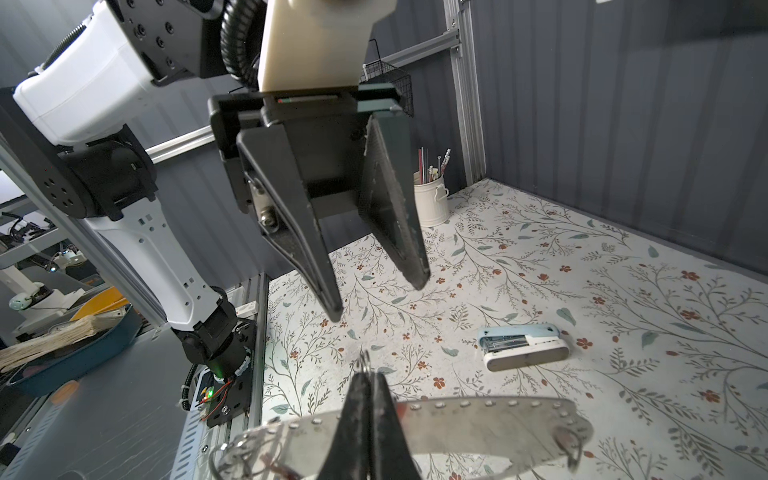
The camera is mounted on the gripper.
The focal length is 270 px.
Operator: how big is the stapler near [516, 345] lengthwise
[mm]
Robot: 98
